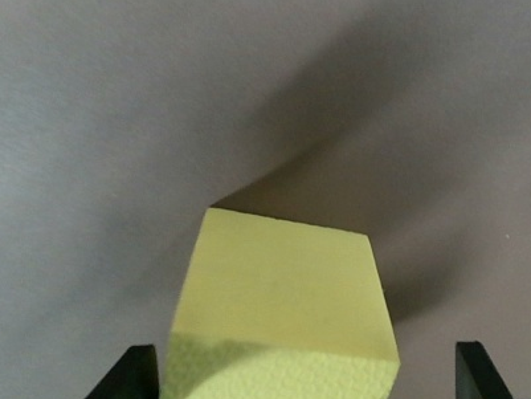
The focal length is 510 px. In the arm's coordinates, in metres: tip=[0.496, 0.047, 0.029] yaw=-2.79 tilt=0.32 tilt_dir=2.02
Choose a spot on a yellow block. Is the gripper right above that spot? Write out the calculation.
Yellow block: at (280, 369)
Where the gripper would land: (308, 350)
Gap right in the picture: about -0.006 m
Gap up in the picture: about 0.022 m, after correcting for the viewing angle (in raw pixels, the point is below the landing spot)
Picture right, in the arm's axes = (cos(yaw), sin(yaw)) = (cos(-2.79), sin(-2.79)) = (-0.939, -0.344)
Picture up, in the arm's axes = (-sin(yaw), cos(yaw)) = (0.344, -0.939)
Move = gap right * picture right + gap up * picture up = -0.006 * (-0.939, -0.344) + 0.022 * (0.344, -0.939) = (0.013, -0.019) m
New position = tip + move = (0.496, 0.047) + (0.013, -0.019) = (0.509, 0.028) m
Distance to move = sqrt(0.013^2 + (-0.019)^2) = 0.023 m
Lined up (within 0.02 m)? 0.023 >= 0.02, so no
